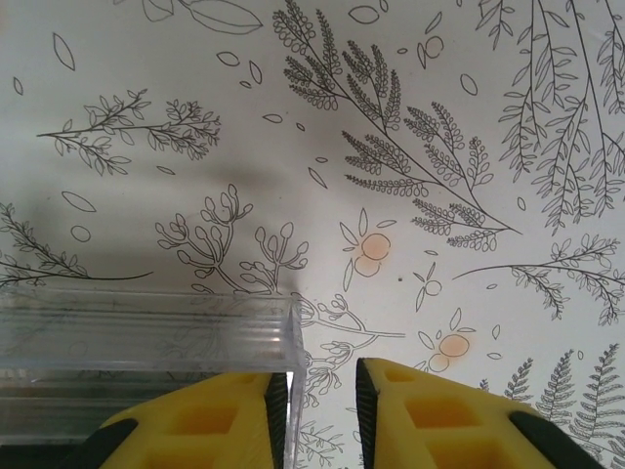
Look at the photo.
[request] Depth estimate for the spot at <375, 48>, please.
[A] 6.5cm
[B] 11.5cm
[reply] B
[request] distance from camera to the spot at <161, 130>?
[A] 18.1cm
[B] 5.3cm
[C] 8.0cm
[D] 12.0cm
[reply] D
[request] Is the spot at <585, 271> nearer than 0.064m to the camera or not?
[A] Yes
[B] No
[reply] B
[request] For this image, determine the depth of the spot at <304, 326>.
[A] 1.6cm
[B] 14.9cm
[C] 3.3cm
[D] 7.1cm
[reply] B
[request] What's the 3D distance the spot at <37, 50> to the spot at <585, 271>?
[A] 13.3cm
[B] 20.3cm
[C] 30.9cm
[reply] B
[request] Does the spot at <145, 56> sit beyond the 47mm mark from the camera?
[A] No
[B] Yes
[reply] B
